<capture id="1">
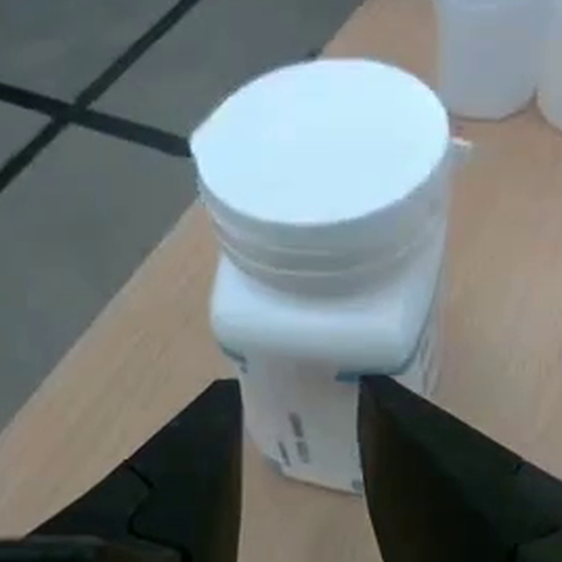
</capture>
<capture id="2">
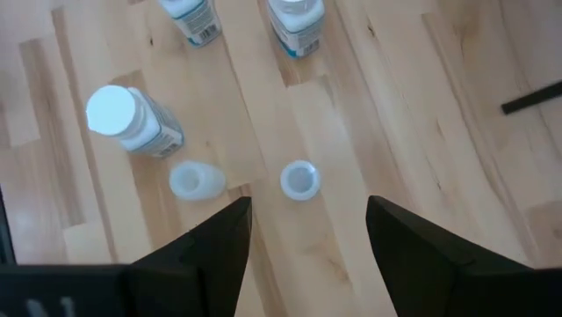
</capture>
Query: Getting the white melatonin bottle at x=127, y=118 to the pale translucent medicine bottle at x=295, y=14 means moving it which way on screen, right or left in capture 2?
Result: Right.
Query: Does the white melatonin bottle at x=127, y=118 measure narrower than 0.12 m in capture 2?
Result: Yes.
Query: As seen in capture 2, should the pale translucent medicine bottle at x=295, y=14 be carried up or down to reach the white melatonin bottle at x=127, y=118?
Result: Down.
